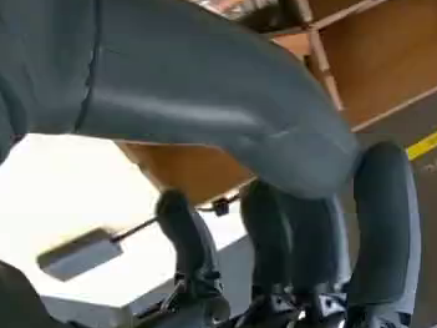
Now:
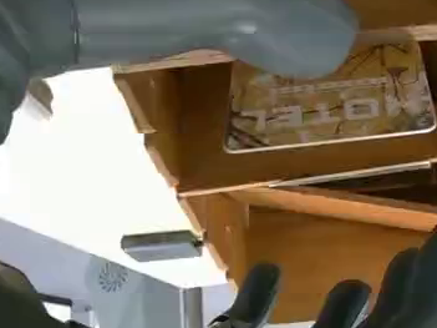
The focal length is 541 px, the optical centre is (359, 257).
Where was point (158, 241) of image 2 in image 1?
[71, 251]
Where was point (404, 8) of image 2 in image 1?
out of view
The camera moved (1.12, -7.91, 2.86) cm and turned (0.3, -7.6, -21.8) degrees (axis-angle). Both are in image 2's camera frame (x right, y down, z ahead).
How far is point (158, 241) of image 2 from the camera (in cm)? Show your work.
In image 1: (71, 251)
Lens distortion: small
Corrected for the turn = (71, 251) rotated by (-0.3, 7.6, 21.8) degrees = (177, 167)
Disparity in y = 167 − 241 = -74 px
Pixels from centre = 167 − 257 = -90 px
Depth = (focal length × move down − pixels from centre × move ahead) / disparity = (541 × (-7.91) − (-90) × 2.86) / (-74) = (-4279.31 − (-257.4)) / (-74) = -4021.91 / (-74) = 54.4 cm
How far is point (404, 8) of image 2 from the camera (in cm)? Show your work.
In image 1: out of view, so can't triangulate
Depth by eye ≈ 15.5 cm
